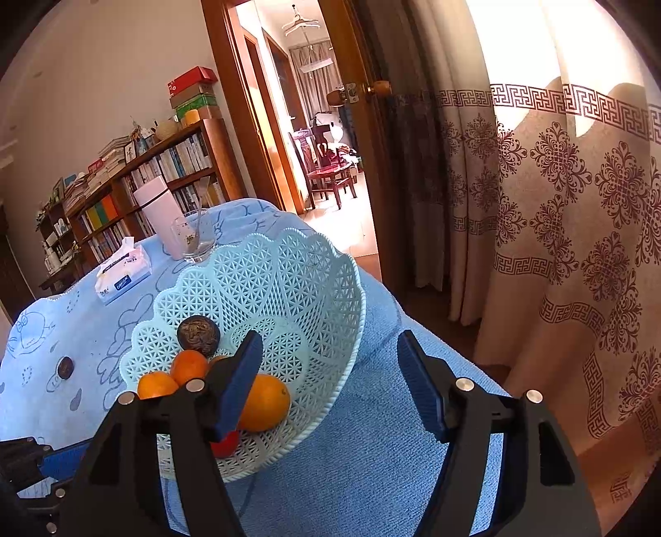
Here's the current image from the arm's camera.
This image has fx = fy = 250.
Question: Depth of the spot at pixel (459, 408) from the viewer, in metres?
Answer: That's 0.065 m.

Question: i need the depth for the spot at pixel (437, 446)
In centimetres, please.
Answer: Maybe 10.0 cm.

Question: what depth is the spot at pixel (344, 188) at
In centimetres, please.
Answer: The spot at pixel (344, 188) sits about 301.5 cm away.

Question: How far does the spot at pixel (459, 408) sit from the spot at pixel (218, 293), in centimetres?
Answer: Roughly 23.2 cm in a straight line.

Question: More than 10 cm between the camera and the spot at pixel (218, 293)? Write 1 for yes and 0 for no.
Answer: 1

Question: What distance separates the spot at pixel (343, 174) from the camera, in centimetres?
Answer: Its depth is about 289.8 cm.

